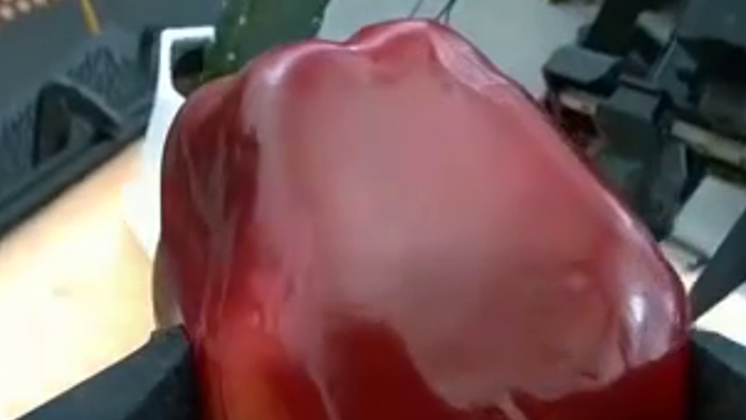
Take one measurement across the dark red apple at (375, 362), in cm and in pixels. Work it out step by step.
True size ≈ 5.8 cm
Opposite edges: (202, 404), (682, 289)
Apparent size = √((682 − 202)² + (404 − 289)²) = 494 px
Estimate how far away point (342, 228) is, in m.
0.085
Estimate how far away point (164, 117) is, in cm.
49.6
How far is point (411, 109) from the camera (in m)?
0.092
